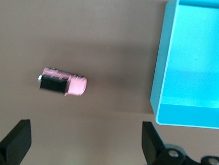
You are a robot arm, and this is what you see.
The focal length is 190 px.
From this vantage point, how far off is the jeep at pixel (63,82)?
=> 48.1 cm
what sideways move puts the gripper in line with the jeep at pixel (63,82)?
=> Left 8.2 cm
